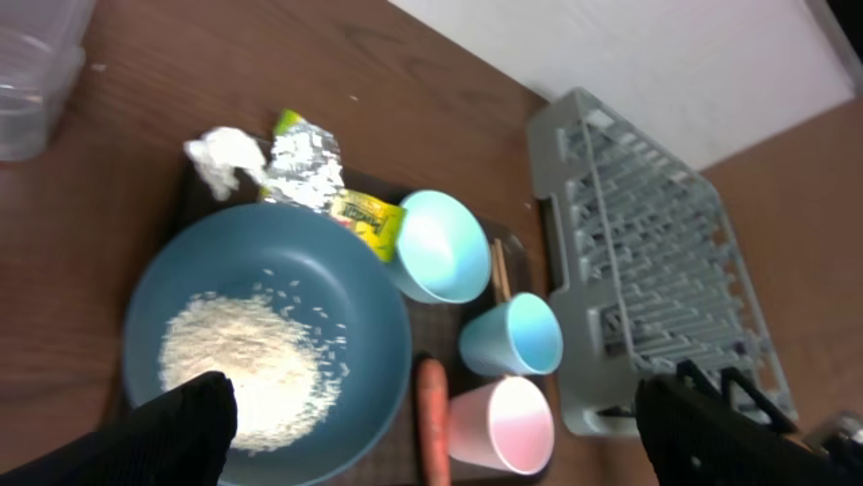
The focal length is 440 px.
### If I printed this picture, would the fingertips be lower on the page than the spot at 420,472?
no

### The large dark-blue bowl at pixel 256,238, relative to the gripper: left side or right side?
left

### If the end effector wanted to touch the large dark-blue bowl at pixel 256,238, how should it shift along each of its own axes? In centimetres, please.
left: 14.2 cm, down: 7.8 cm, forward: 24.5 cm

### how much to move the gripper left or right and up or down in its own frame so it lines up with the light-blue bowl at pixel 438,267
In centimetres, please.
right: 0.4 cm, down: 16.4 cm

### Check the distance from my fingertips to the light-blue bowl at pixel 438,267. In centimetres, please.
roughly 38.7 cm

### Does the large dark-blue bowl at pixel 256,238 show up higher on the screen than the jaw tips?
yes

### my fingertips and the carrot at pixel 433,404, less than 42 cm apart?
yes

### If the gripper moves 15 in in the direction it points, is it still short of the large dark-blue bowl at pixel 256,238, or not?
no

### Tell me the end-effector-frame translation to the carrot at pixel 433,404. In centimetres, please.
left: 0.1 cm, down: 22.6 cm, forward: 21.5 cm

